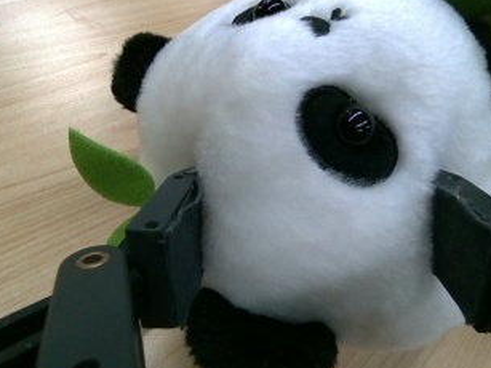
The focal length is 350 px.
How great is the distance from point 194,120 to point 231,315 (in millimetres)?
59

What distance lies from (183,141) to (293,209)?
1.57 inches

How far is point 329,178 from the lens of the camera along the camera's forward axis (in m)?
0.096

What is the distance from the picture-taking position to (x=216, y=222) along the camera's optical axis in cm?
9.2

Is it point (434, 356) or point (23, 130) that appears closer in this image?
point (434, 356)

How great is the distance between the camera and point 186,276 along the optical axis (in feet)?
0.264

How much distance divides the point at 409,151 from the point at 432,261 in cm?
2.9

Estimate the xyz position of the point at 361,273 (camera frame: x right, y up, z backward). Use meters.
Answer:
(0.032, -0.024, -0.092)

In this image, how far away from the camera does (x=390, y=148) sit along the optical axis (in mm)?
86

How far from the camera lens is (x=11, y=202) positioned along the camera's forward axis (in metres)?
0.152

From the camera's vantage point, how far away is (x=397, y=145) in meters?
0.086

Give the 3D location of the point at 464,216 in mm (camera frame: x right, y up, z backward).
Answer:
(46, -7, -69)

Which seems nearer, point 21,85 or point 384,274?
point 384,274

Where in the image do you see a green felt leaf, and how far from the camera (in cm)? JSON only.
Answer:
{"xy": [107, 167], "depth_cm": 12.3}

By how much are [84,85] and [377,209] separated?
6.91 inches

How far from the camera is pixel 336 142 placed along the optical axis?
0.098 meters

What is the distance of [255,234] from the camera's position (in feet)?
0.327

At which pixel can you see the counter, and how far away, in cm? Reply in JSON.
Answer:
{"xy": [10, 91], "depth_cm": 18.6}

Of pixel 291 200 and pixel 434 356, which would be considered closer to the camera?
pixel 291 200
